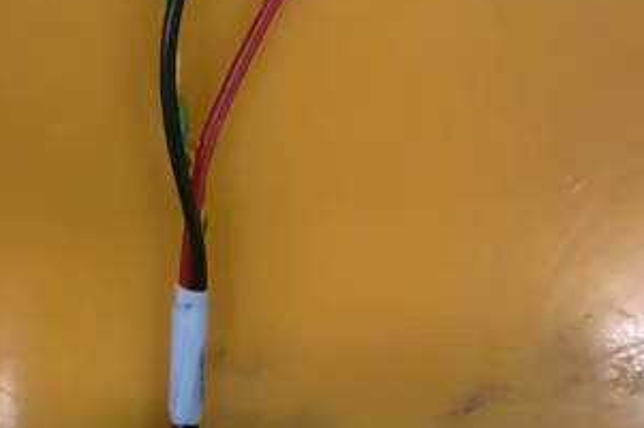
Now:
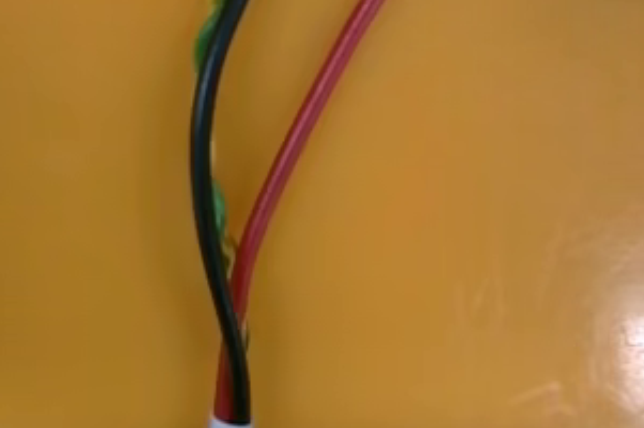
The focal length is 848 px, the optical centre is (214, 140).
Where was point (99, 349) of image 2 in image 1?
[89, 228]
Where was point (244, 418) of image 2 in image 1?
[202, 285]
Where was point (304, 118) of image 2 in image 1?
[249, 43]
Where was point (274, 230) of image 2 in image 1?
[227, 133]
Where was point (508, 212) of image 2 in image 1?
[411, 122]
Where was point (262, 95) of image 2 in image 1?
[216, 24]
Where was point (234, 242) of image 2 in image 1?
[194, 145]
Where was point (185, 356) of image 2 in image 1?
[156, 235]
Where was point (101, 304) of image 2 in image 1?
[91, 191]
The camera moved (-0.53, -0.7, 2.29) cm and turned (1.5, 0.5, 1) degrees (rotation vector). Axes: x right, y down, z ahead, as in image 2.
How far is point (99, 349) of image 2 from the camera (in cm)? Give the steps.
In image 1: (89, 228)
Lens distortion: small
Corrected for the turn = (89, 228) rotated by (-1.5, -0.5, -1) degrees = (83, 253)
Parallax in y = 253 - 349 = -96 px
Pixels from centre = 253 - 140 = 113 px
Depth = (focal length * move down - pixels from centre * move ahead) / parallax = (848 * (-0.7) - 113 * 2.29) / (-96) = (-593.6 - 258.77) / (-96) = -852.37 / (-96) = 8.9 cm
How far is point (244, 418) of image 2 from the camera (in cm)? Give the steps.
In image 1: (202, 285)
Lens distortion: small
Corrected for the turn = (202, 285) rotated by (-1.5, -0.5, -1) degrees = (197, 308)
Parallax in y = 308 - 418 = -110 px
Pixels from centre = 308 - 140 = 168 px
Depth = (focal length * move down - pixels from centre * move ahead) / parallax = (848 * (-0.7) - 168 * 2.29) / (-110) = (-593.6 - 384.72) / (-110) = -978.32 / (-110) = 8.9 cm
